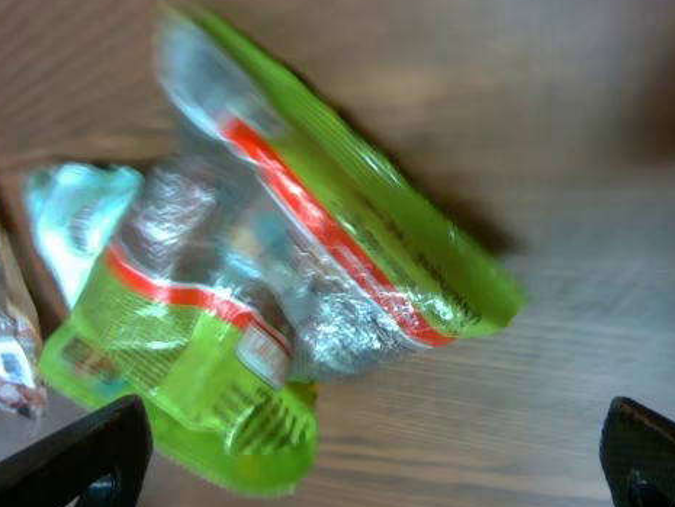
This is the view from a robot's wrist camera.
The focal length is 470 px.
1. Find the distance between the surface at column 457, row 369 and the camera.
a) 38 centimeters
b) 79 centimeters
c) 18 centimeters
c) 18 centimeters
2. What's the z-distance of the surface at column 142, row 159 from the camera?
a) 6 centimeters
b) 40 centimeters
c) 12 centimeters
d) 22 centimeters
d) 22 centimeters
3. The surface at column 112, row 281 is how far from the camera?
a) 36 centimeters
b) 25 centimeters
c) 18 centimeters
c) 18 centimeters
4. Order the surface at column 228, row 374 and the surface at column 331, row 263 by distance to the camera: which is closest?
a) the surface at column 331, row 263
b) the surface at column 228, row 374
a) the surface at column 331, row 263
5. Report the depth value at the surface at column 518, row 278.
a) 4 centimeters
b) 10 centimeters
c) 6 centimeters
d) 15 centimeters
d) 15 centimeters
